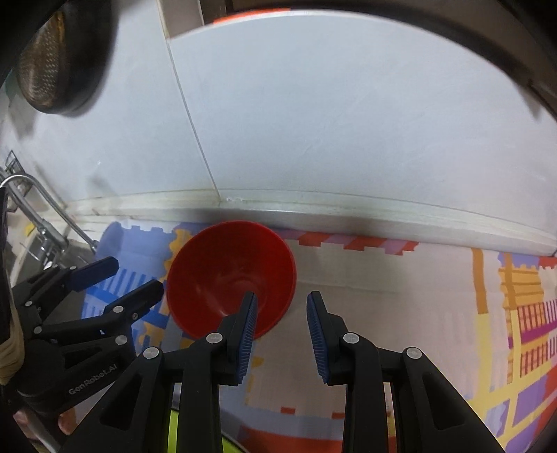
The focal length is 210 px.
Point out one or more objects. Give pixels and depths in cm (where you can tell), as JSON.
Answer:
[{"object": "green plate", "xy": [172, 432]}, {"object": "tap", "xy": [42, 195]}, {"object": "dark perforated pan", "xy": [52, 62]}, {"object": "red bowl", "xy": [230, 268], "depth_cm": 22.5}]

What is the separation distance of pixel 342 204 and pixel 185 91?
19.9cm

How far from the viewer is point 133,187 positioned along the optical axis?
25.8cm

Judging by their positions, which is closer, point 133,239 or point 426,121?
point 426,121

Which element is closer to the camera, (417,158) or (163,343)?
(417,158)

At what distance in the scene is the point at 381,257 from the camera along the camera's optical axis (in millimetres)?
228

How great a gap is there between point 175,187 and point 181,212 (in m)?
0.035

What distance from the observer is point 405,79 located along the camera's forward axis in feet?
0.352

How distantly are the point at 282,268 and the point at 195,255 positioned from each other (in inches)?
3.53

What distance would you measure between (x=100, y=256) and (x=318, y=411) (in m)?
0.361

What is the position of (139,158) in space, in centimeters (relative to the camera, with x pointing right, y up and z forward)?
(-17.8, 10.2, 21.0)

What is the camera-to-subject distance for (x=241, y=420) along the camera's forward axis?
0.153 metres

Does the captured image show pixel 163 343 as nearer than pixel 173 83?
No

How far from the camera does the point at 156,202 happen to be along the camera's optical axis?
0.271 m

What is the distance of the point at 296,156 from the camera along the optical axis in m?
0.192

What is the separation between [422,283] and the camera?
0.208m

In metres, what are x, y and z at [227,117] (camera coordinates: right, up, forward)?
(-0.048, 0.109, 0.164)

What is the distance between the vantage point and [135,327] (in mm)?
211
